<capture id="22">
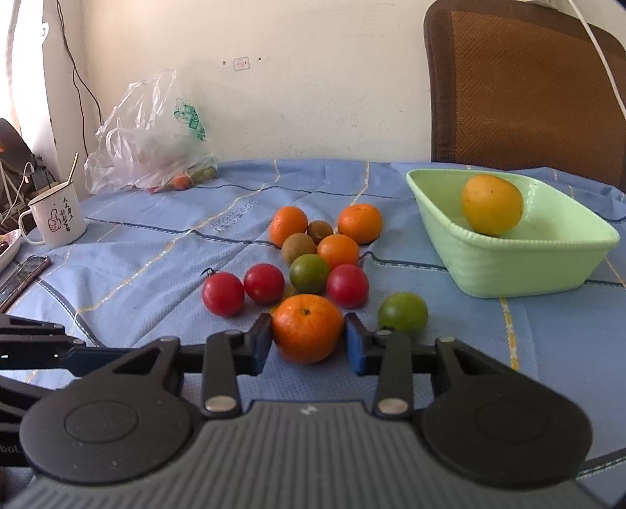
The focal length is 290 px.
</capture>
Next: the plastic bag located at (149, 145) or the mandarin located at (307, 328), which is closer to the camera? mandarin
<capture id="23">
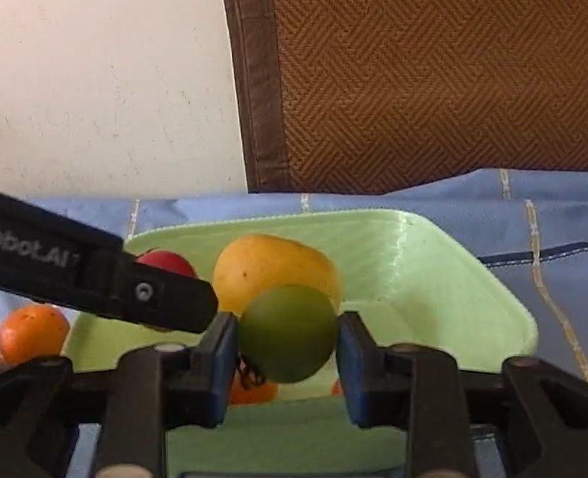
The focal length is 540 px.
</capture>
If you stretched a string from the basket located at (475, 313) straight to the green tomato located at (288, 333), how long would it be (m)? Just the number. 0.119
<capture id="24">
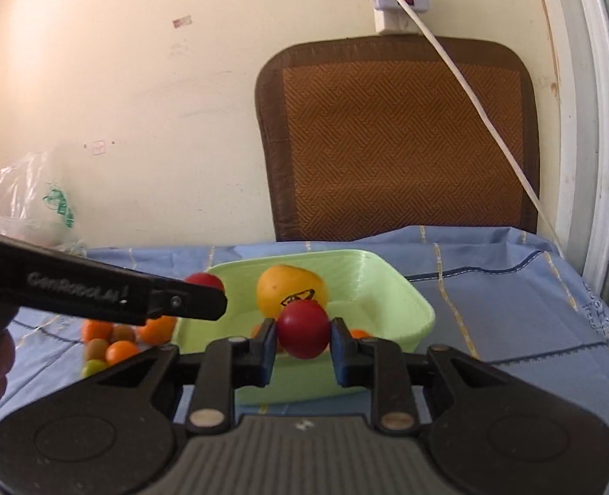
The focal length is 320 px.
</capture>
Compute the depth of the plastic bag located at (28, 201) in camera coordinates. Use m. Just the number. 0.464
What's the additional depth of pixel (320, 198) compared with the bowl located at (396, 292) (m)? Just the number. 0.169
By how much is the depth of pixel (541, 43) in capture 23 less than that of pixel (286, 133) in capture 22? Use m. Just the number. 0.135
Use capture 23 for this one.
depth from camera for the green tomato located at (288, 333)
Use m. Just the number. 0.137
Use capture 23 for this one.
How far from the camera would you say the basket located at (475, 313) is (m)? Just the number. 0.224
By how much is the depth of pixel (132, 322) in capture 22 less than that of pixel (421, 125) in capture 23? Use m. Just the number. 0.198
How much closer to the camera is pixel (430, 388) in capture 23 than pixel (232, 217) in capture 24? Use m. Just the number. 0.396
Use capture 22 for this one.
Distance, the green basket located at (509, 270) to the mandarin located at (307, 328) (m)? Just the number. 0.131
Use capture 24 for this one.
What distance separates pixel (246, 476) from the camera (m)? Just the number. 0.041
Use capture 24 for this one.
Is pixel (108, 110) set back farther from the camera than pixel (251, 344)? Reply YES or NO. YES
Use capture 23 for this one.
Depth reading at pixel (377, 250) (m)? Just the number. 0.313
